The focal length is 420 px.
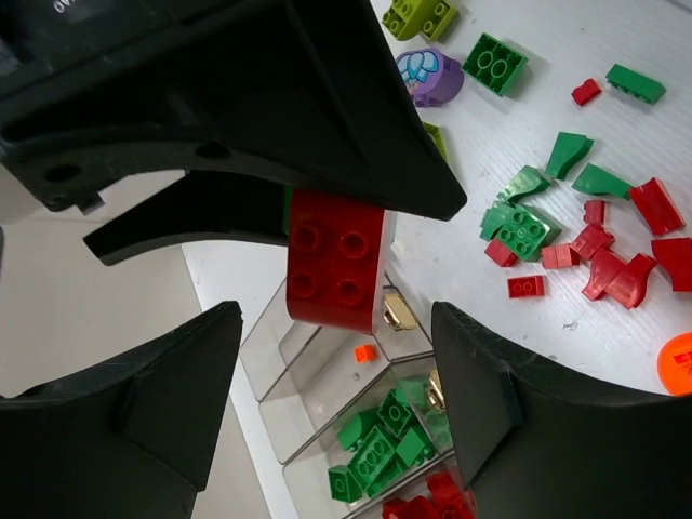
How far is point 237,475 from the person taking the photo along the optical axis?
24.24 inches

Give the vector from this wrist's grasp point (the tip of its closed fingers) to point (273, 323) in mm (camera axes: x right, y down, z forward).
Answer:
(-91, 58, 392)

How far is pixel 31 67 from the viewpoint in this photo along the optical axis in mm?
87

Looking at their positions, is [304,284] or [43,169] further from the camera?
[304,284]

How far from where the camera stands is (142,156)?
10.2 centimetres

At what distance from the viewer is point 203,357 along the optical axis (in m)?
0.114

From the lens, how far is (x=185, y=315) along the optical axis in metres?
0.753

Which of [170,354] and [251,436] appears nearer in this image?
[170,354]

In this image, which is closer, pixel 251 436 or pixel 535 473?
pixel 535 473

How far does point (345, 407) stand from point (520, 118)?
0.292 m

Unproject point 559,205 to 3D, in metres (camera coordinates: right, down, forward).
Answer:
(0.155, -0.044, 0.310)

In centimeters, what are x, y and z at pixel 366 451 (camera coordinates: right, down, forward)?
(1.7, 18.7, 42.5)

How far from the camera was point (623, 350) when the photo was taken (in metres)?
0.279

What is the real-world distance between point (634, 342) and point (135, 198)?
0.777 m

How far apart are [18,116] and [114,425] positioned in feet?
0.213

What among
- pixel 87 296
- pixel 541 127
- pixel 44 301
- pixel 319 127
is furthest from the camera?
pixel 87 296

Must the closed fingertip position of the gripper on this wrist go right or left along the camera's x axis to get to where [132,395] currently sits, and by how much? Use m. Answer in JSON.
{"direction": "left", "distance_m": 0.034}

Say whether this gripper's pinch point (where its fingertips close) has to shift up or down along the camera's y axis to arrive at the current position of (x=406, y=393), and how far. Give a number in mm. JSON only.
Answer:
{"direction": "down", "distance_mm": 84}

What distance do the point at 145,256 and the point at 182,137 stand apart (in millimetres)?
773

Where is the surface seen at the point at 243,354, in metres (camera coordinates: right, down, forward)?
(-0.136, 0.114, 0.544)

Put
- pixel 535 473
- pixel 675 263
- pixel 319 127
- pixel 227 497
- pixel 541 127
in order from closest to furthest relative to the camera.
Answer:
pixel 535 473, pixel 319 127, pixel 675 263, pixel 541 127, pixel 227 497

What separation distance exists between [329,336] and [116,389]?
0.391 metres

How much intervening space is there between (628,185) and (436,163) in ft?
0.650

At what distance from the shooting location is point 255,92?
0.387 ft

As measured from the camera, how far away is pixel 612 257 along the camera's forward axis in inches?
10.70

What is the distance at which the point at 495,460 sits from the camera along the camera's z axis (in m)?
0.084

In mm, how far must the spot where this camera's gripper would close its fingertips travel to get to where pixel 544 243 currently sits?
218
